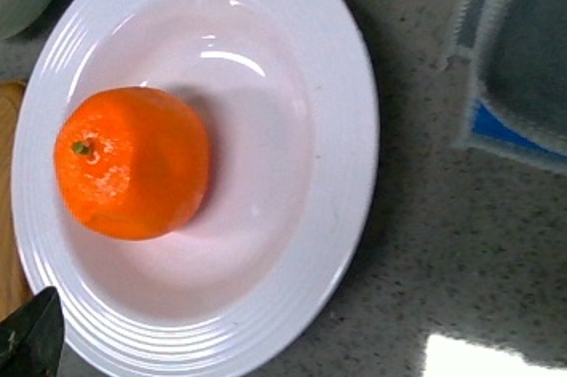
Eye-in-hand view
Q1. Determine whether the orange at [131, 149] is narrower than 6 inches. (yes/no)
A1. Yes

